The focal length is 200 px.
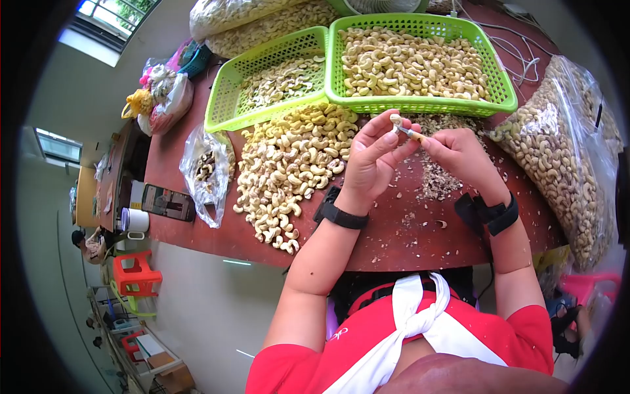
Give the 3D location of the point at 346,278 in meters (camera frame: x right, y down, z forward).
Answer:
(0.050, 0.180, 0.428)

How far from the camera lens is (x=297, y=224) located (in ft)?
1.256

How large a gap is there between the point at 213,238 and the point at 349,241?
0.356 m

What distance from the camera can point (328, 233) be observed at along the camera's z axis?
0.290m

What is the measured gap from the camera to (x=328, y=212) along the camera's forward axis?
29.2cm

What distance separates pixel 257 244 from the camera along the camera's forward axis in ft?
1.318

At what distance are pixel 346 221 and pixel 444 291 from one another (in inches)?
6.76

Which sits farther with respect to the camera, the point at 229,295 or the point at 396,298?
the point at 229,295

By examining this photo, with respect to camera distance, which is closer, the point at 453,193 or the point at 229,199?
the point at 453,193

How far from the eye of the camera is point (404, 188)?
1.085 ft

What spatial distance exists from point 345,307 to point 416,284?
19.3cm

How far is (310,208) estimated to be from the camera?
37.7 centimetres

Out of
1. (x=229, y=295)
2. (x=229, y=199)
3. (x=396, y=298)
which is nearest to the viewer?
(x=396, y=298)

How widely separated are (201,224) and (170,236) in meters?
0.180

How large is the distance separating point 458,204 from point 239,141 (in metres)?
0.478

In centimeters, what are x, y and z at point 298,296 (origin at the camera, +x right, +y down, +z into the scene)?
(-4.1, 15.4, 28.7)

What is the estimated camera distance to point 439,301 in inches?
7.67

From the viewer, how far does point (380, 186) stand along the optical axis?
273 millimetres

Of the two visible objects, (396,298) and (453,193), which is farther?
(453,193)

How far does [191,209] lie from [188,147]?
17.7cm

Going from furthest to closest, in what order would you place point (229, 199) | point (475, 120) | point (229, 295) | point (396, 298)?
point (229, 295) → point (229, 199) → point (475, 120) → point (396, 298)

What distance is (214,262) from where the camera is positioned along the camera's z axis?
3.474ft

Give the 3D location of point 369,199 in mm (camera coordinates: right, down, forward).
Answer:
(64, 1, 279)
